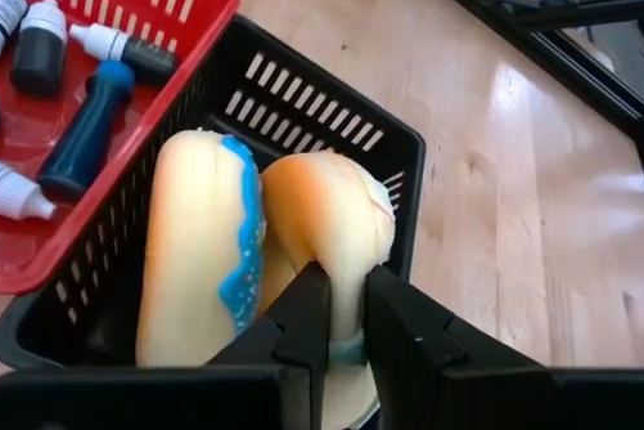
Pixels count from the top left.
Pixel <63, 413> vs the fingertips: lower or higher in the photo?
lower
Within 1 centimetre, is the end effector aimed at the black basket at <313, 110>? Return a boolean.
false
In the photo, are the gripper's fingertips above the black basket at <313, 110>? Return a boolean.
false
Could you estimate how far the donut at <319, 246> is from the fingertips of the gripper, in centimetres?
about 1.5 centimetres
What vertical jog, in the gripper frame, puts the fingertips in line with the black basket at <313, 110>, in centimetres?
up by 2.9 centimetres
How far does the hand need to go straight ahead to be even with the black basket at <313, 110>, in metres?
about 0.108 metres
